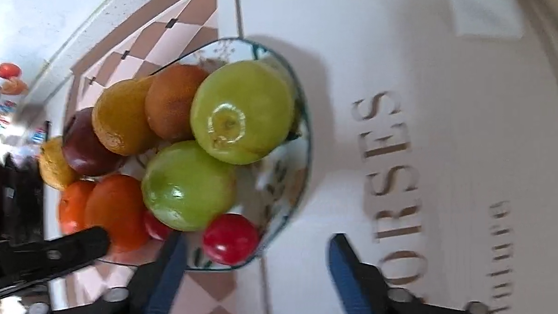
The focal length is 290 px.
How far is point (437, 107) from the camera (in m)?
0.137
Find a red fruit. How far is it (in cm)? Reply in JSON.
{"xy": [231, 238], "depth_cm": 14.3}
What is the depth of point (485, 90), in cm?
12.2
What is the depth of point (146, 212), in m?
0.195
